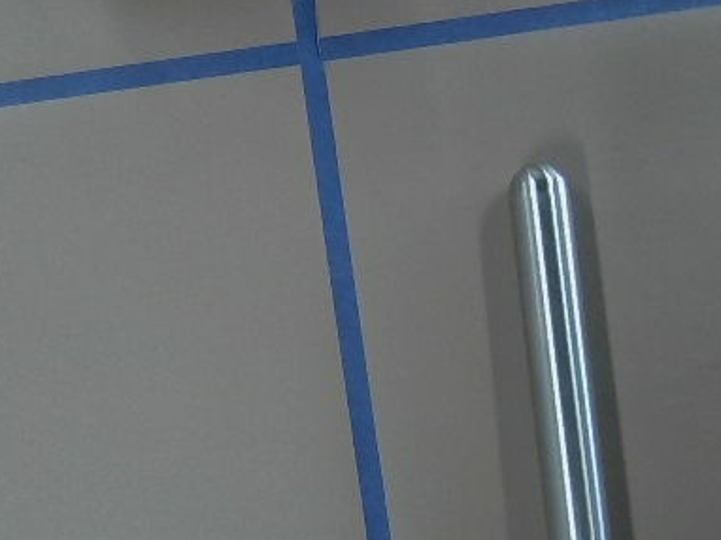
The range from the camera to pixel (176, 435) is 36 cm.
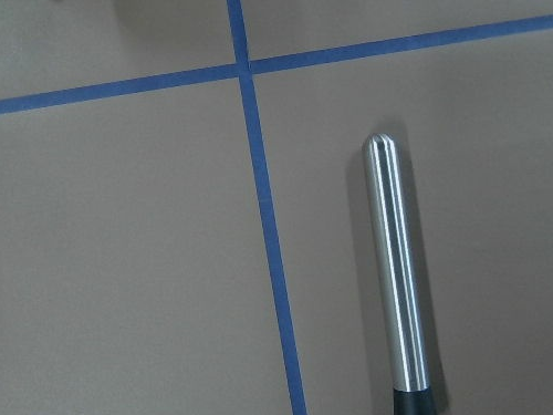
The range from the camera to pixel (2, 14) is 37 cm.
